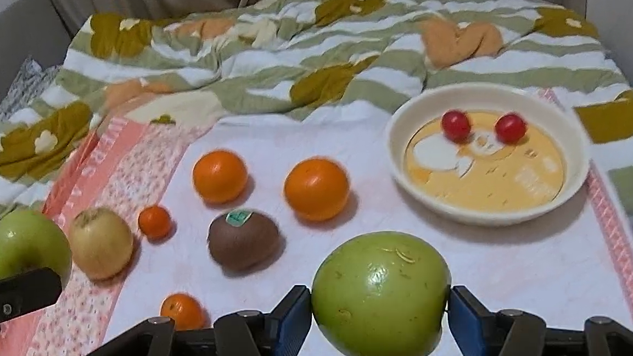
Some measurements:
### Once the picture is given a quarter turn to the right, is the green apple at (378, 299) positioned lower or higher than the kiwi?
lower

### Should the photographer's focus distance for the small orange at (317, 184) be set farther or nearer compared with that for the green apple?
farther

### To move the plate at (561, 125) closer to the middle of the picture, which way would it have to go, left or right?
left

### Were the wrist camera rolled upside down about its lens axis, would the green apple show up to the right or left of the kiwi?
left

